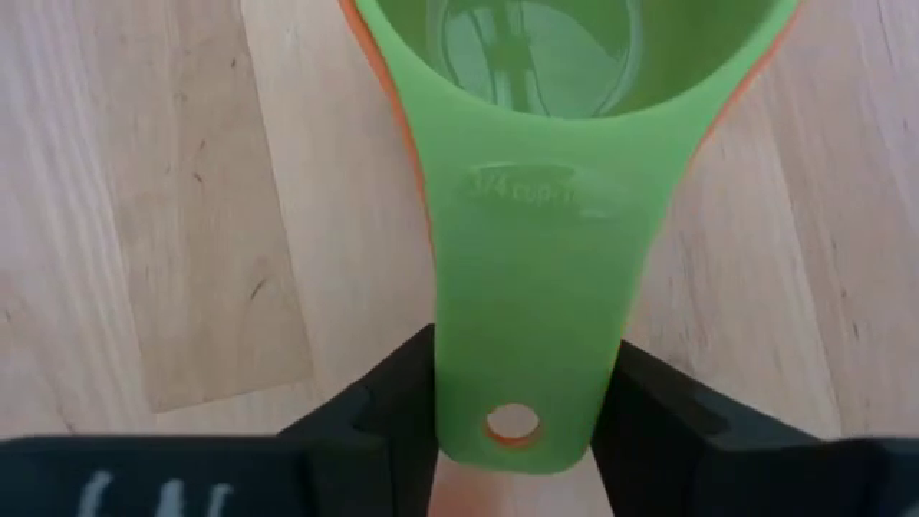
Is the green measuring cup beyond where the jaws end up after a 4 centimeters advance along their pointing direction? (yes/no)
no

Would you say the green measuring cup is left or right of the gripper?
To line up with the green measuring cup, the gripper must shift right.

